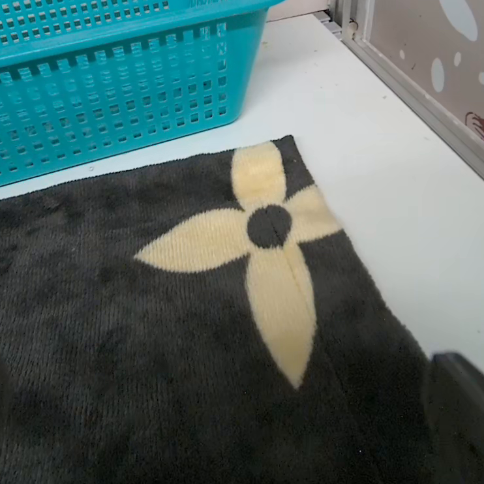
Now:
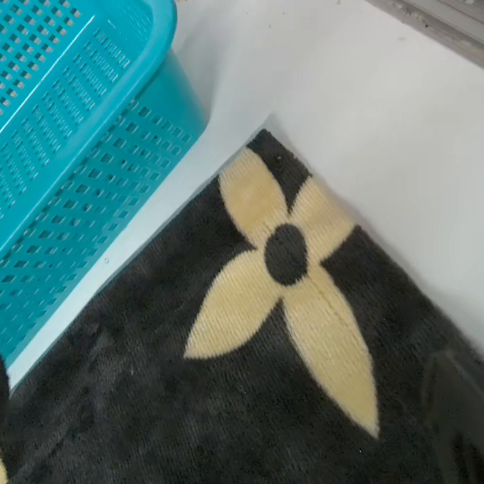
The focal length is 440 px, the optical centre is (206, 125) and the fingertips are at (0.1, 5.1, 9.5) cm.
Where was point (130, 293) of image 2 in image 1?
[106, 193]
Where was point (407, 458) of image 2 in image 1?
[320, 413]
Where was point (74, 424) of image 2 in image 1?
out of view
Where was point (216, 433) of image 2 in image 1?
[133, 327]
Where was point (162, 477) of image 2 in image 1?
[54, 343]
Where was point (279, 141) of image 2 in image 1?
[298, 150]
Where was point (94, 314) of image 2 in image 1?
[61, 193]
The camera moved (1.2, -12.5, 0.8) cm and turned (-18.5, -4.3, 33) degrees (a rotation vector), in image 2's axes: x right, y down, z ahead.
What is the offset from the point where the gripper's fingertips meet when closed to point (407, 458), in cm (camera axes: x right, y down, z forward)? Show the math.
Same point in image 1: (320, 413)
Lens distortion: small
Without the rotation = (320, 413) rotated by (18.5, 4.3, -33) degrees = (430, 150)
Shift in y = 150 - 458 = -308 px
Pixels from centre = 150 - 125 = 25 px
Depth = (focal length * move down - pixels from centre * move ahead) / shift = (440 * (-12.5) - 25 * 0.8) / (-308) = (-5500 - 20) / (-308) = -5520 / (-308) = 17.9 cm
Right of the camera: about 8.2 cm
Down from the camera: about 12.7 cm
From the fingertips = (right, down, depth) - fingertips = (8.2, 12.7, 17.9) - (0.1, 5.1, 9.5) = (8.1, 7.6, 8.4) cm
Between the fingers? no
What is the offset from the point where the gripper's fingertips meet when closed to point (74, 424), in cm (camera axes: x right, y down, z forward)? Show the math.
Same point in image 1: out of view, so can't triangulate
Depth by eye: about 26.9 cm
Right of the camera: about -8.1 cm
Down from the camera: about 17.1 cm
From the fingertips = (right, down, depth) - fingertips = (-8.1, 17.1, 26.9) - (0.1, 5.1, 9.5) = (-8.2, 12.0, 17.4) cm
Between the fingers? no
